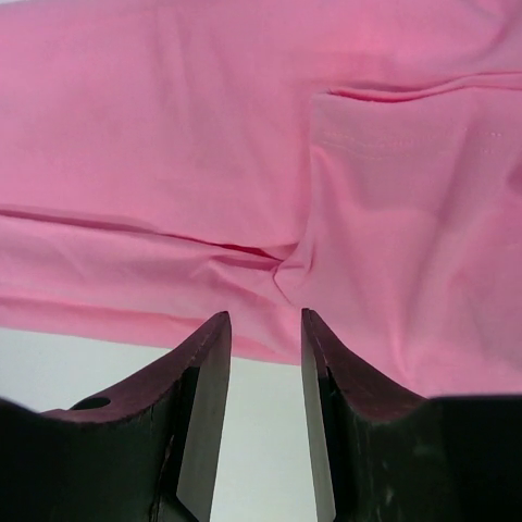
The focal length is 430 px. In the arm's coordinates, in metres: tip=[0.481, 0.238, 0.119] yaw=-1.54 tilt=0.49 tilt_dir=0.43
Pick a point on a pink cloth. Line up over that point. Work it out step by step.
Pink cloth: pixel (402, 168)
Going straight down, the gripper lands at: (300, 243)
Error right in the image: about 0.045 m
Error up in the image: about 0.040 m
Image right, in the arm's axes = (cos(yaw), sin(yaw)) = (cos(-1.54), sin(-1.54)) = (0.031, -1.000)
Image up, in the arm's axes = (-sin(yaw), cos(yaw)) = (1.000, 0.031)
Move = error right * image right + error up * image up = 0.045 * (0.031, -1.000) + 0.040 * (1.000, 0.031) = (0.041, -0.044) m
Goal = tip + move = (0.481, 0.238) + (0.041, -0.044) = (0.522, 0.194) m
Distance to move = sqrt(0.041^2 + (-0.044)^2) = 0.060 m
Lined up already (within 0.02 m)? 0.060 >= 0.02, so no
